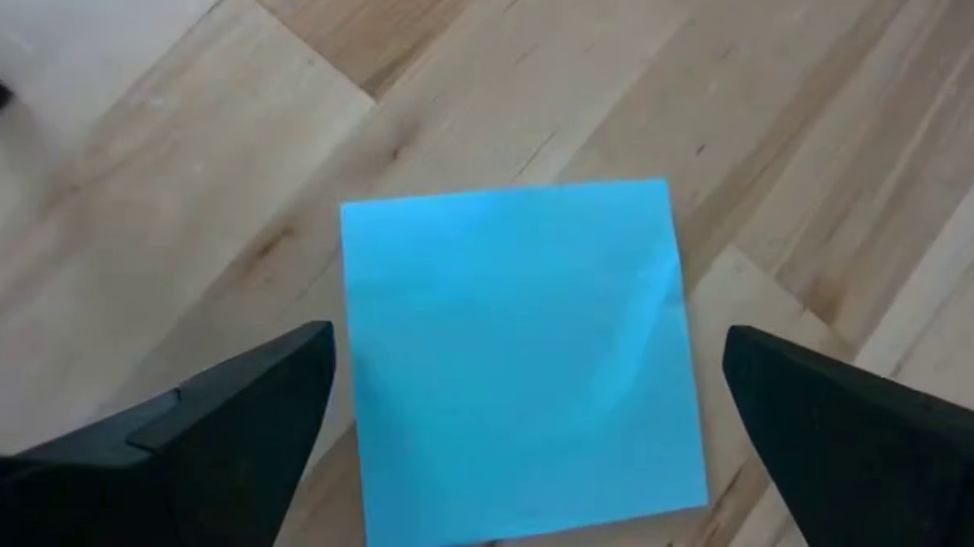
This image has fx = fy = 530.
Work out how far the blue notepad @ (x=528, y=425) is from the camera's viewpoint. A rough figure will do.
About 12 centimeters.

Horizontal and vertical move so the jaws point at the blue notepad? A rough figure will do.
Left: 0 centimeters, then down: 2 centimeters.

